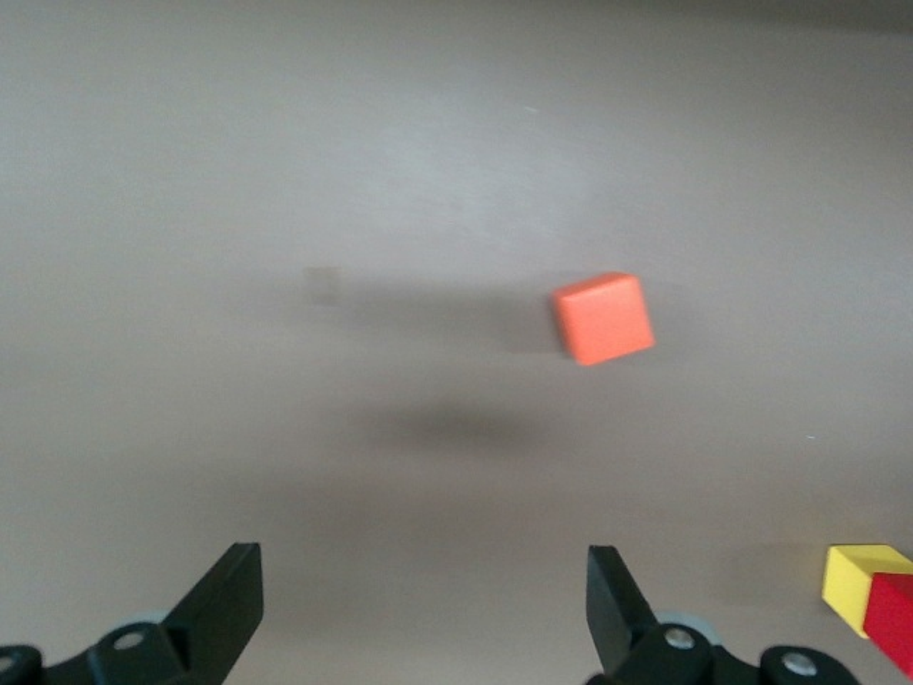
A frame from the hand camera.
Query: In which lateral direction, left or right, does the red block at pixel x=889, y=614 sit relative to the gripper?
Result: right
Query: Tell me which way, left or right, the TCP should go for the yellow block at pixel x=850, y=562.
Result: right
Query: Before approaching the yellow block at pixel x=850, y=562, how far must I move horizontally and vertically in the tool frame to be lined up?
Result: 12.4 inches to the right and 5.0 inches down
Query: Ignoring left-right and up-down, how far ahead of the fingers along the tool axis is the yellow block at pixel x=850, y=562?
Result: 10.0 inches
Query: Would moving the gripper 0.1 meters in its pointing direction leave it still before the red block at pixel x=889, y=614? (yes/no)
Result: yes
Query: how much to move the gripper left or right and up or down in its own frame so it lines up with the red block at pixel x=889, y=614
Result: 12.2 inches to the right and 5.6 inches down
